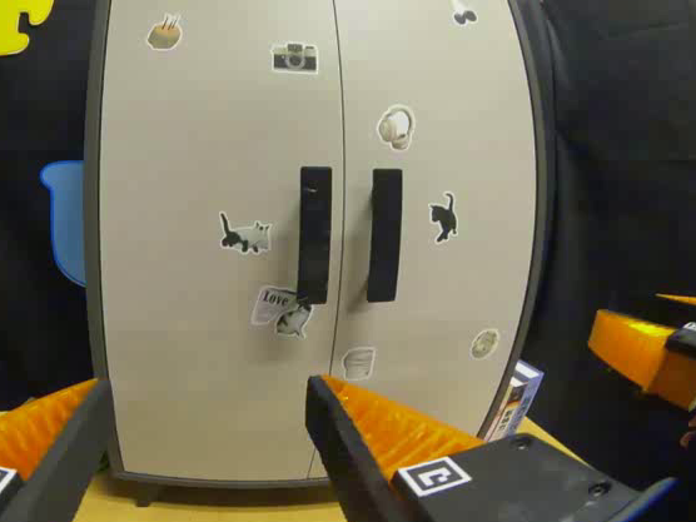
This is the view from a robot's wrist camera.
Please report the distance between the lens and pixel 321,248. Pixel 321,248 is at a depth of 0.378 m.
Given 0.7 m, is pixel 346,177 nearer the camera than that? yes
